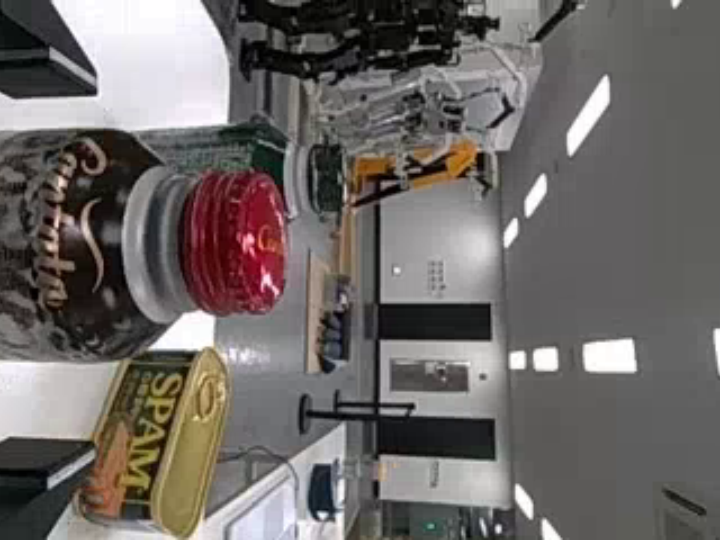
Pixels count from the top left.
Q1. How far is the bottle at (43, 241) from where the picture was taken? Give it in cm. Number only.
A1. 10.4

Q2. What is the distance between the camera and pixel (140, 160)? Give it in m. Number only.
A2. 0.124

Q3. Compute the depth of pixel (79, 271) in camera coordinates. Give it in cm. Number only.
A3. 10.7

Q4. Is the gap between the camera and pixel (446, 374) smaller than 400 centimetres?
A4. No

